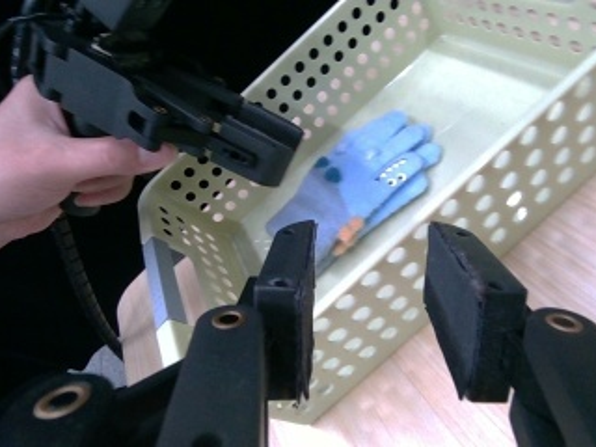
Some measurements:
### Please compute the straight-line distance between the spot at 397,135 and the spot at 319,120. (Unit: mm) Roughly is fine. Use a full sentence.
Measured in 3D, the distance from the spot at 397,135 to the spot at 319,120 is 84 mm.

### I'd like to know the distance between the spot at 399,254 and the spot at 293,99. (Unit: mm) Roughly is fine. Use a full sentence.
distance from the spot at 399,254 to the spot at 293,99 is roughly 199 mm

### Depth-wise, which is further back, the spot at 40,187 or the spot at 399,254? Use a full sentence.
Of the spot at 40,187 and the spot at 399,254, the more remote from the camera is the spot at 40,187.

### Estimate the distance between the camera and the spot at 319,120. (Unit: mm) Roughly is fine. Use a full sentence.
The picture puts the spot at 319,120 at a depth of 348 mm.

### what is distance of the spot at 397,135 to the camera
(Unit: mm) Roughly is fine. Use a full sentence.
Relative to the camera, the spot at 397,135 sits at a depth of 289 mm.

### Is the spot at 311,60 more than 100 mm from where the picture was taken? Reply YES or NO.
YES

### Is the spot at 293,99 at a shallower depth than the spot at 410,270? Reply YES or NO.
NO

